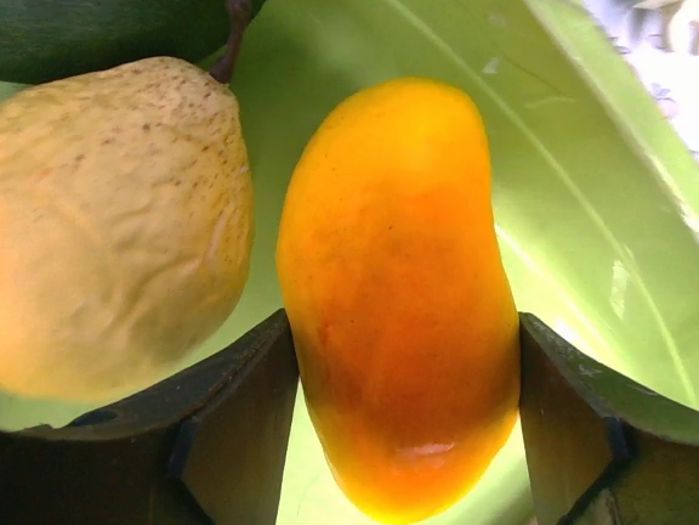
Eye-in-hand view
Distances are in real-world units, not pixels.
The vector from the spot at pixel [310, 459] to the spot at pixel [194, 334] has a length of 10 centimeters.
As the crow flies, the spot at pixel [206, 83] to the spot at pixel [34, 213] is 5 centimeters.
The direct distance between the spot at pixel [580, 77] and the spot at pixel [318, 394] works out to 9 centimeters.
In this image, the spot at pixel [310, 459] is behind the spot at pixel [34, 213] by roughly 9 centimeters.
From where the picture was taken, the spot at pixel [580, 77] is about 10 centimeters away.
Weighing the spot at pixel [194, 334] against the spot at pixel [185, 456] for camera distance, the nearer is the spot at pixel [185, 456].
